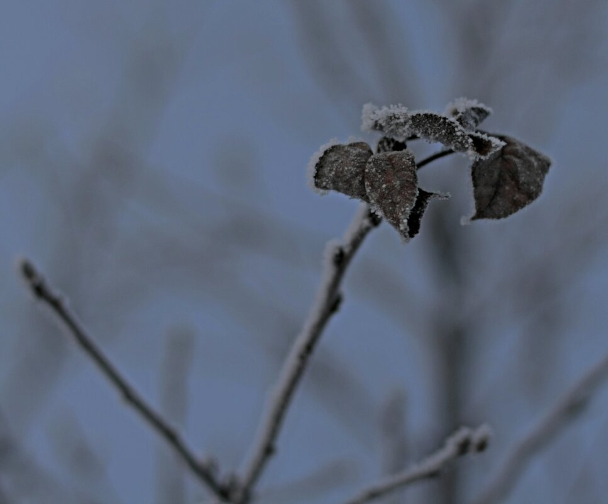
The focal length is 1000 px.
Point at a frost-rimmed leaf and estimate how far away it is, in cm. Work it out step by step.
Location: (429, 129)
Edge pixels: (362, 114), (501, 146)
Span in the image = √((501 - 362)² + (146 - 114)²) = 143 px
True span ≈ 4.5 cm
Depth = focal length · true span / span in the image = 1000 · 4.5 / 143 = 31.5 cm
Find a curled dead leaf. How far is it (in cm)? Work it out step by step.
Location: (508, 179)
Edge pixels: (471, 219), (535, 150)
Span in the image = √((535 - 471)² + (219 - 150)²) = 94 px
True span ≈ 3.2 cm
Depth = focal length · true span / span in the image = 1000 · 3.2 / 94 = 34.0 cm
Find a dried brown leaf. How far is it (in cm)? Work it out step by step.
Location: (393, 187)
Edge pixels: (388, 152), (404, 239)
Span in the image = √((404 - 388)² + (239 - 152)²) = 88 px
True span ≈ 2.7 cm
Depth = focal length · true span / span in the image = 1000 · 2.7 / 88 = 30.7 cm
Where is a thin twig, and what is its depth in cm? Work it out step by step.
Location: (304, 345)
Edge pixels: (238, 501), (364, 204)
Span in the image = √((364 - 238)² + (501 - 204)²) = 323 px
True span ≈ 12.8 cm
Depth = focal length · true span / span in the image = 1000 · 12.8 / 323 = 39.6 cm
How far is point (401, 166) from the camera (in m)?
0.311
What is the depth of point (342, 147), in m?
0.330
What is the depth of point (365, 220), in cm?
34.3
